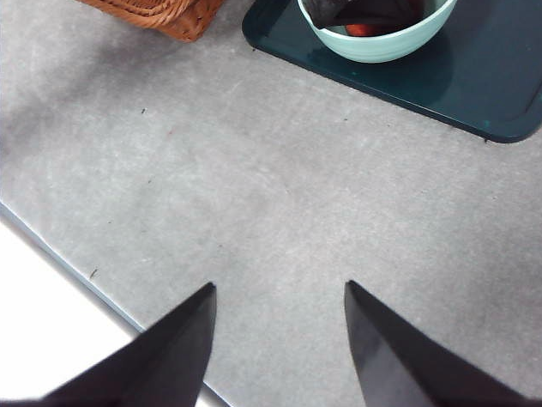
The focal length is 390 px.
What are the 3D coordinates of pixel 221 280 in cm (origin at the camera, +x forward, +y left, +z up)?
(30.1, 3.8, -6.0)

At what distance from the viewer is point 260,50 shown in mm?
363

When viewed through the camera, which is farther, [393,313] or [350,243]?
[350,243]

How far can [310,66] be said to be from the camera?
1.099 feet

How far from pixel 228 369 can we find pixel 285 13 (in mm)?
313

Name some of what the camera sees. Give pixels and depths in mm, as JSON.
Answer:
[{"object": "table", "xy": [255, 194], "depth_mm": 315}]

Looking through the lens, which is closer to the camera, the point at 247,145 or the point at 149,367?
the point at 149,367

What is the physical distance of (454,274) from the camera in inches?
10.01

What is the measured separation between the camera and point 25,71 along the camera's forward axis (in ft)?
1.489

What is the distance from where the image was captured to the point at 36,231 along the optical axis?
1.221ft

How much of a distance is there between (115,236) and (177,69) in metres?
0.173

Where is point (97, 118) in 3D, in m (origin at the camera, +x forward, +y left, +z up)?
(0.396, 0.175, 0.086)

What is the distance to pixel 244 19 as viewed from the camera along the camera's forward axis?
37.4 cm

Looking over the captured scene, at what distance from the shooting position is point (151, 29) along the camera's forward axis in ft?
1.359

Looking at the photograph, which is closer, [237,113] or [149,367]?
[149,367]

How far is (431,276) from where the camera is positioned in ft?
0.846

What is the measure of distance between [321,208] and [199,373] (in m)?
0.203
